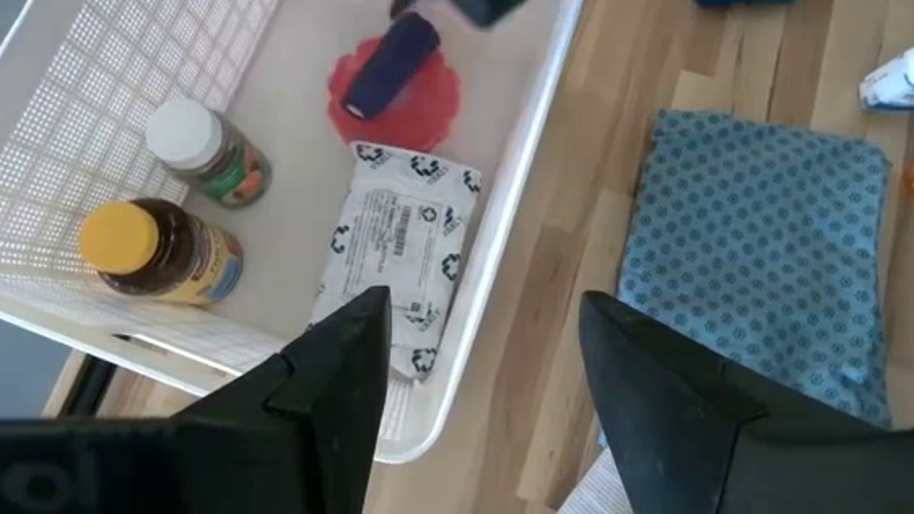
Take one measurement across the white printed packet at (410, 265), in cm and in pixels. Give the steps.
Actual size ≈ 10.6 cm
Edge pixels: (331, 245), (457, 277)
Size in the image = √((457 - 331)² + (277 - 245)²) = 130 px
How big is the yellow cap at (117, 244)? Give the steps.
Actual size ≈ 4.8 cm
Edge pixels: (117, 202), (117, 274)
Size in the image = 274 - 202 = 72 px
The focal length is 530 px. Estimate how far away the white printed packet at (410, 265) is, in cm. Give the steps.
Depth = focal length × actual size / size in the image = 530 × 10.6 / 130 = 43.2 cm
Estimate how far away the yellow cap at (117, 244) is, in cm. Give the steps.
Depth = focal length × actual size / size in the image = 530 × 4.8 / 72 = 35.3 cm
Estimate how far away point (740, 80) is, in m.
0.51
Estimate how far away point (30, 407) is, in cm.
127.3
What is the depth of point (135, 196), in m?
0.41
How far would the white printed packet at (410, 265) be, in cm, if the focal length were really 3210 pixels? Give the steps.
Depth = focal length × actual size / size in the image = 3210 × 10.6 / 130 = 261.7 cm
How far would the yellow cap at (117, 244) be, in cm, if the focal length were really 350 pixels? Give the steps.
Depth = focal length × actual size / size in the image = 350 × 4.8 / 72 = 23.3 cm
